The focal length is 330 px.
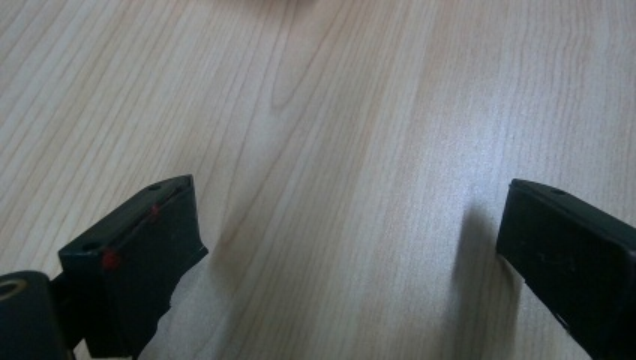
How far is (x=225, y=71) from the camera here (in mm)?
126

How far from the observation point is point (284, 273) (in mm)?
102

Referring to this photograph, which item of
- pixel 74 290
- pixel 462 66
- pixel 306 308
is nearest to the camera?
pixel 74 290

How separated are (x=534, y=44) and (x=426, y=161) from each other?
65 millimetres

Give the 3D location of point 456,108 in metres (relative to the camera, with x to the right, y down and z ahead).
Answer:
(0.049, -0.026, 0.116)

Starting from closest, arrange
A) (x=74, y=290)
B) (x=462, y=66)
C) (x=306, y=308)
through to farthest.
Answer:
(x=74, y=290) → (x=306, y=308) → (x=462, y=66)

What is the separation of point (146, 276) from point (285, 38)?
10.1 centimetres

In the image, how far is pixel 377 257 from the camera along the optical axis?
0.335 ft

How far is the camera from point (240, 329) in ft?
0.32

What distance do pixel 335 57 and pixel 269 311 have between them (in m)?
0.09

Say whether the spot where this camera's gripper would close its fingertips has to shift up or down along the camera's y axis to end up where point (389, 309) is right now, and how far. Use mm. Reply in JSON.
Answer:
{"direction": "down", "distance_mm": 31}

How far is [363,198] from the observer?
0.354 feet

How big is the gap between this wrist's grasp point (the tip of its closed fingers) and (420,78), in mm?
54

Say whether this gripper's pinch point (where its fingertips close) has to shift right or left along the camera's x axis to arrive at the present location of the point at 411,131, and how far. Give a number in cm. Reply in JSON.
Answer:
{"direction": "right", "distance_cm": 2.3}

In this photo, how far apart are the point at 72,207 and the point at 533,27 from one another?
182mm

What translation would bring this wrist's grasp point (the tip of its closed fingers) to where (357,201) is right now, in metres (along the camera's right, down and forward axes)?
(0.004, 0.000, -0.006)

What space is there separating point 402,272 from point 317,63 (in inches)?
3.21

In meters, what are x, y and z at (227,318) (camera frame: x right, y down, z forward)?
(-0.028, 0.042, 0.099)

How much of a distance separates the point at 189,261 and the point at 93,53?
0.10 m

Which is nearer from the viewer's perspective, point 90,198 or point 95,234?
point 95,234

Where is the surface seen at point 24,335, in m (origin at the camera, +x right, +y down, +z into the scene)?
(-0.044, 0.023, 0.049)

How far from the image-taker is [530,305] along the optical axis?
0.10 meters

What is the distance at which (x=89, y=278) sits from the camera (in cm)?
5.9

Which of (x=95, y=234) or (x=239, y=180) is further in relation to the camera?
(x=239, y=180)

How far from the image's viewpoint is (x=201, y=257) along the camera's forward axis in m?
0.10

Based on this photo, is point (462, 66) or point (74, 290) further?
point (462, 66)

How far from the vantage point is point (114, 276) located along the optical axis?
0.199 ft
